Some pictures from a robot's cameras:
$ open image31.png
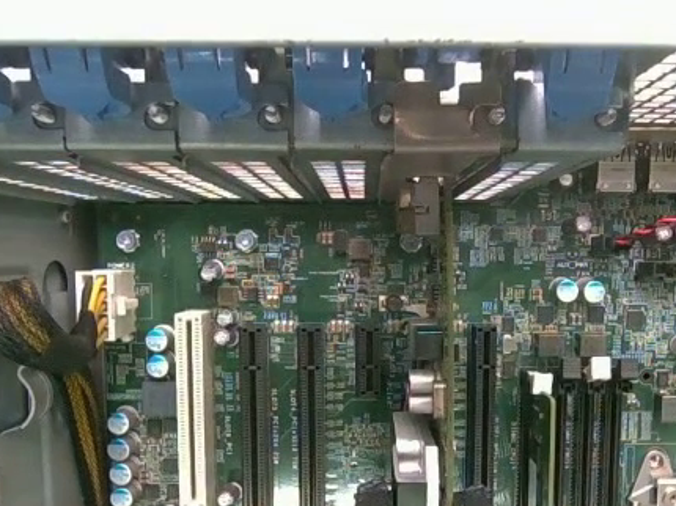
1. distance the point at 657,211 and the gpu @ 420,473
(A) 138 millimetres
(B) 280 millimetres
A
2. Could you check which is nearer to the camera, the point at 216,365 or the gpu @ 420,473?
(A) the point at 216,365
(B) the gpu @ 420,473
B
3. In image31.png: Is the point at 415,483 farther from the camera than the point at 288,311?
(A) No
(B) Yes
A
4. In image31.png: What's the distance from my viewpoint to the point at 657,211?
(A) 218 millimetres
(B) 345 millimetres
A
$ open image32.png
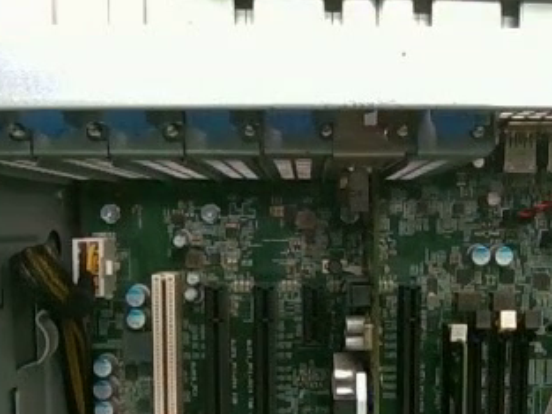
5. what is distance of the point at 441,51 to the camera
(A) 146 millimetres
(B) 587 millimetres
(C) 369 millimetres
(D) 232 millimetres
A
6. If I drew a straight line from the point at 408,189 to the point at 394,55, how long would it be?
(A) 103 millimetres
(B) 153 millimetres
B
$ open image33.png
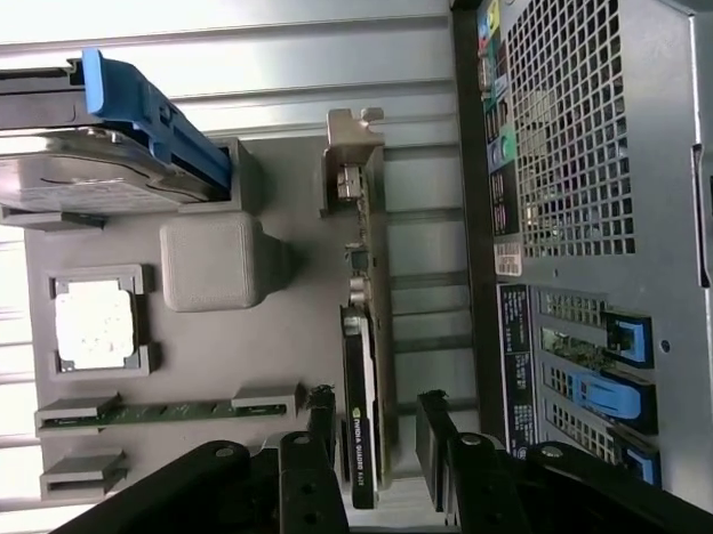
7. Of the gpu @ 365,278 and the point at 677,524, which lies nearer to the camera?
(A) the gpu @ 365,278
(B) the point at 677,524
B
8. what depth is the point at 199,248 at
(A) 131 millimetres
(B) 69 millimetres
A
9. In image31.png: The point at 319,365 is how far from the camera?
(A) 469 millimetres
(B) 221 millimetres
B
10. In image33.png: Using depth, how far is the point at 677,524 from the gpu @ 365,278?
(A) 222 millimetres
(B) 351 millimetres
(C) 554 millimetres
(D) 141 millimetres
D
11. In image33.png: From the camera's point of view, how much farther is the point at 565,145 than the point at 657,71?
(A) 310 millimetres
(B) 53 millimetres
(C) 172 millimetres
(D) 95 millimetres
B
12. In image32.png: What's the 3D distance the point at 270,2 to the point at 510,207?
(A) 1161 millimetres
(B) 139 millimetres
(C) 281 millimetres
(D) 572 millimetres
B
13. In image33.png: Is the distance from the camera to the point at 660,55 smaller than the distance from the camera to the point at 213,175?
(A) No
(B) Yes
B
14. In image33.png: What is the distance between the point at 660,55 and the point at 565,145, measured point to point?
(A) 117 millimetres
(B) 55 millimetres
B
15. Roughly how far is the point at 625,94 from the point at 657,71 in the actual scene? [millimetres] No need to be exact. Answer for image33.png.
14 millimetres
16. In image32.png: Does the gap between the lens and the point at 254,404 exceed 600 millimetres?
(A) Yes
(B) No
B
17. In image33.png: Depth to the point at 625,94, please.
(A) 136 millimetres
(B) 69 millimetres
A
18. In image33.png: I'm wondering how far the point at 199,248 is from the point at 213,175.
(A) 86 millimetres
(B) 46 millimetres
A
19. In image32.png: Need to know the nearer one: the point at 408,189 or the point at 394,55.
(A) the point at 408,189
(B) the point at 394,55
B
